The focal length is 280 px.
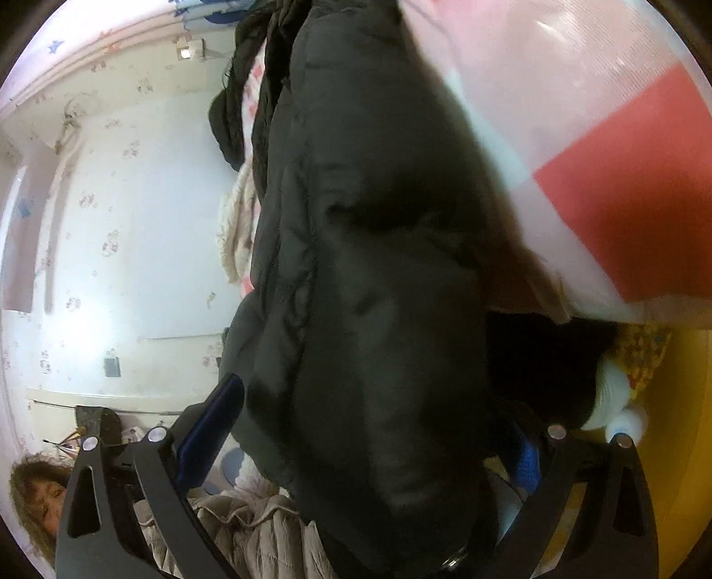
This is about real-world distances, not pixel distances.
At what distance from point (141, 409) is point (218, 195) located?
38.29 inches

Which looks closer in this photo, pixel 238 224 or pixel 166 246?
pixel 238 224

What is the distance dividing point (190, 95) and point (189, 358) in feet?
4.705

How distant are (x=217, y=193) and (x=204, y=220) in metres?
0.138

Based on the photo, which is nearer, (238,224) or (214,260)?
(238,224)

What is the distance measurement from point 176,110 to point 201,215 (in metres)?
0.757

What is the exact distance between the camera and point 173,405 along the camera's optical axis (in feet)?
2.843

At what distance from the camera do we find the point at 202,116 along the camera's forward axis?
1.096m

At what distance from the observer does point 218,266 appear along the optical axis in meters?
1.024

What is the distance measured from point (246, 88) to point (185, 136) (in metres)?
0.475

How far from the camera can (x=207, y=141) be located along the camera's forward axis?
1.089 m

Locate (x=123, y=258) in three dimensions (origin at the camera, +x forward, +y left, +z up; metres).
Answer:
(0.888, 1.014, 0.144)

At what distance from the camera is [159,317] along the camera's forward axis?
91.3 centimetres

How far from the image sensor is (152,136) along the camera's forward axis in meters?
0.996

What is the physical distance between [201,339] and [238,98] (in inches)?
39.19

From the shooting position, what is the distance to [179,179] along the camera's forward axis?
3.355ft

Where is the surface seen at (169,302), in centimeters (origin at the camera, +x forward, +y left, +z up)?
(93.7, 75.4, -4.5)

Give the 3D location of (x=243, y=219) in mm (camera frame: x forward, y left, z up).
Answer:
(757, 332, 210)

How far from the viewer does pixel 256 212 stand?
75.7 centimetres

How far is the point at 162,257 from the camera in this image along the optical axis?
95.3cm
